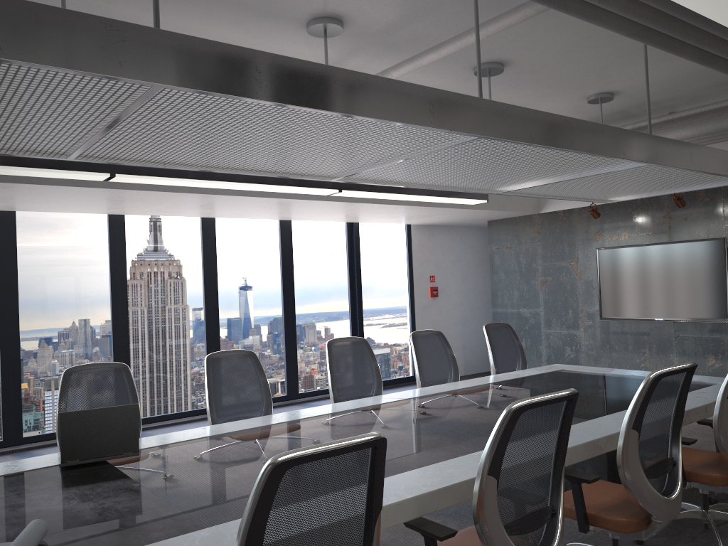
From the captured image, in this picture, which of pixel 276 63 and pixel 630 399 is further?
pixel 630 399

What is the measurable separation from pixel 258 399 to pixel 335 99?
254 centimetres

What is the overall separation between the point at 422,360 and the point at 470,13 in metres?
2.79

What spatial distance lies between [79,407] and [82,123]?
77.3 inches

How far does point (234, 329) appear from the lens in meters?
8.32

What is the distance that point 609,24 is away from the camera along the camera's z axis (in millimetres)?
3079

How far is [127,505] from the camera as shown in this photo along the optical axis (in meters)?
2.51

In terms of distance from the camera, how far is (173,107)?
2490 millimetres

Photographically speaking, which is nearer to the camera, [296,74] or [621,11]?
[296,74]

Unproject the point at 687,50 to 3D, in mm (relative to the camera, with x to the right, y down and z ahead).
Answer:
(1802, -1239, 3516)

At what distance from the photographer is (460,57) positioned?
4.97 metres

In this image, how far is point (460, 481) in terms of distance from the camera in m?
2.61

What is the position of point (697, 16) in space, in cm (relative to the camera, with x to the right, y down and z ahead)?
(161, -124, 304)

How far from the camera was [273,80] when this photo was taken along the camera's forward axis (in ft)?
7.94

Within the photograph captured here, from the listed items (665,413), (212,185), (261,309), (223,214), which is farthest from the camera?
(261,309)

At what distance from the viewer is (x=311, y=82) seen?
2.53 m

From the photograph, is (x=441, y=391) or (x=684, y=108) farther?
(x=684, y=108)

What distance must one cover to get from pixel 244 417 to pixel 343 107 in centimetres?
255

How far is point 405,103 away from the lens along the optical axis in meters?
2.83

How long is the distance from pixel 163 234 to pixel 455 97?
5613 mm

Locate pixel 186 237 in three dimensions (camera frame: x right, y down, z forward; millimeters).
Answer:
(-2246, -446, 7983)

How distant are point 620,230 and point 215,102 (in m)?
6.95

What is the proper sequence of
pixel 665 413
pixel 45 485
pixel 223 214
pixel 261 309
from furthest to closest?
pixel 261 309 → pixel 223 214 → pixel 665 413 → pixel 45 485
